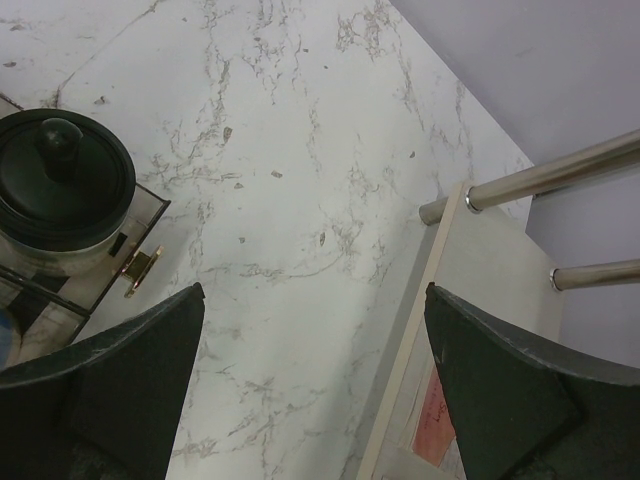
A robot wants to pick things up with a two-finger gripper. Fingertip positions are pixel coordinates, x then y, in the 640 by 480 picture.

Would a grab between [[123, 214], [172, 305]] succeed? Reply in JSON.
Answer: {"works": true}

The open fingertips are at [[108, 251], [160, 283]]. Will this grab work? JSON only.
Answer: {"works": true}

